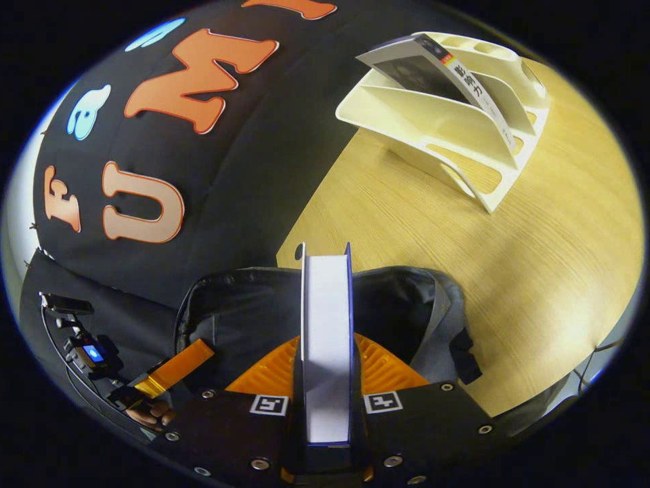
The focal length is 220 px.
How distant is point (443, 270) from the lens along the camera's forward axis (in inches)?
11.82

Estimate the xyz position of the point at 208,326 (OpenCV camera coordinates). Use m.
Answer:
(-0.129, 0.103, 0.199)

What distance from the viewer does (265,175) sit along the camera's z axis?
60.2 cm

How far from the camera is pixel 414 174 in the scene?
0.387 meters

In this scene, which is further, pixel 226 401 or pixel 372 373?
pixel 372 373

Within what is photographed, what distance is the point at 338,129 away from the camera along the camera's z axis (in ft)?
1.871

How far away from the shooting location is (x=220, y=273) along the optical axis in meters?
0.214

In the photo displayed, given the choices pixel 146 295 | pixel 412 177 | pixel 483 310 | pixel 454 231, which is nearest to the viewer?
pixel 483 310

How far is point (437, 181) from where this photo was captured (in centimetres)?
33.8

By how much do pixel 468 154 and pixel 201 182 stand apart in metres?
0.650

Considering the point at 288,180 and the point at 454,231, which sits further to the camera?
the point at 288,180

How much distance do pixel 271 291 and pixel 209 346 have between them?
106mm

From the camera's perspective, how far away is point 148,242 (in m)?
0.571

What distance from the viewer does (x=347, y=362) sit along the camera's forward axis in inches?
4.57

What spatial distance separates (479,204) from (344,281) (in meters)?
0.267

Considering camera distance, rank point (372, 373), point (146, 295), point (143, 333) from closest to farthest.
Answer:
point (372, 373) < point (143, 333) < point (146, 295)

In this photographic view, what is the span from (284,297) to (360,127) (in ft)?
0.958

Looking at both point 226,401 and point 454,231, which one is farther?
point 454,231

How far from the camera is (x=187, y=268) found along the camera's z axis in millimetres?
721

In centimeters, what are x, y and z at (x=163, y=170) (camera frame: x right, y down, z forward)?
(-44.5, -23.7, 44.7)

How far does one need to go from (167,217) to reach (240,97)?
45.8 centimetres

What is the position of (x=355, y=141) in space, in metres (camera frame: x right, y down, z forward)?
(0.095, -0.358, 0.597)

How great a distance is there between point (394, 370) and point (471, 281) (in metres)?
0.239
